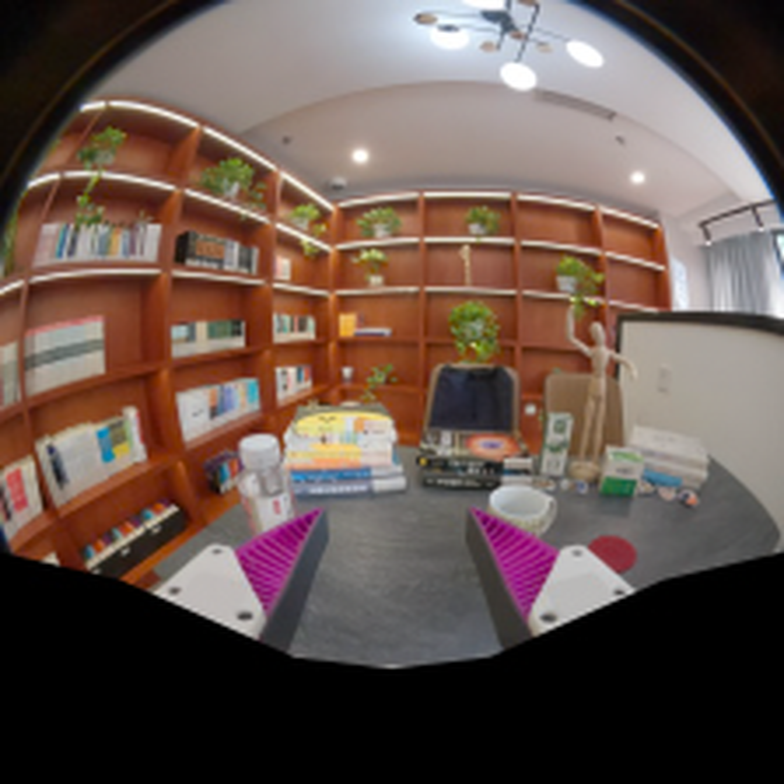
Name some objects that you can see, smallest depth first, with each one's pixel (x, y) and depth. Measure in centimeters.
clear plastic bottle: [264, 488]; 25.5 cm
red round coaster: [614, 551]; 30.5 cm
white ceramic mug: [530, 512]; 35.4 cm
green and white box: [621, 467]; 44.8 cm
wooden mannequin figure: [600, 355]; 49.7 cm
green and white box: [558, 425]; 55.1 cm
green potted plant: [232, 176]; 118.5 cm
wooden bookshelf: [257, 271]; 184.0 cm
green potted plant: [575, 278]; 198.6 cm
green potted plant: [306, 215]; 211.6 cm
green potted plant: [481, 222]; 218.1 cm
green potted plant: [474, 327]; 235.1 cm
green potted plant: [383, 222]; 236.0 cm
green potted plant: [372, 260]; 248.6 cm
green potted plant: [379, 376]; 274.2 cm
book: [348, 320]; 277.3 cm

